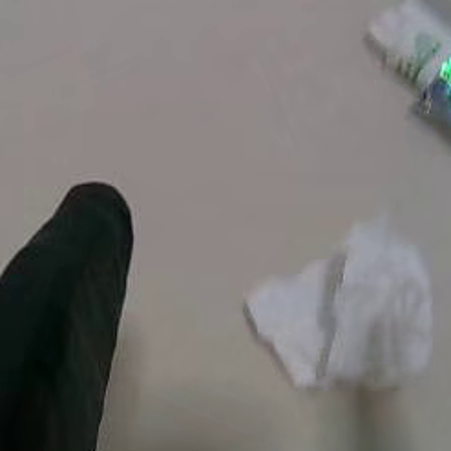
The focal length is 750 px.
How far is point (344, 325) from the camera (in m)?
0.220
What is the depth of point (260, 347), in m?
0.218
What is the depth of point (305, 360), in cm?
21.5
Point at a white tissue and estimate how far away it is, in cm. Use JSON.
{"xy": [349, 320], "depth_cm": 22.1}
